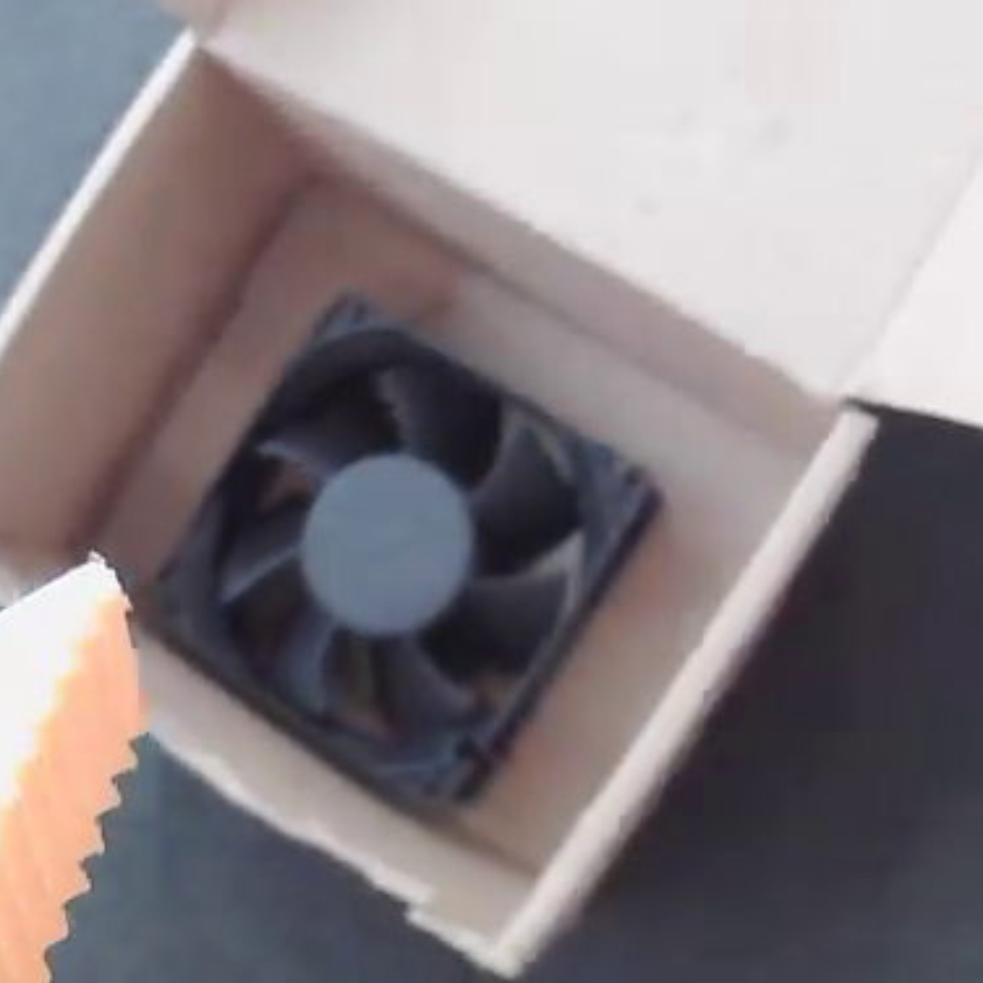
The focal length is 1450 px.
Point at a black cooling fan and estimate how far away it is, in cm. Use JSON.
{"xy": [403, 547], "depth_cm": 33.1}
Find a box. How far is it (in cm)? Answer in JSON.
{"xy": [571, 252], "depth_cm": 28.4}
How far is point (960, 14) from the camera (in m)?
0.266
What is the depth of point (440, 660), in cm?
33.1
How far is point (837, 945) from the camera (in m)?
0.331
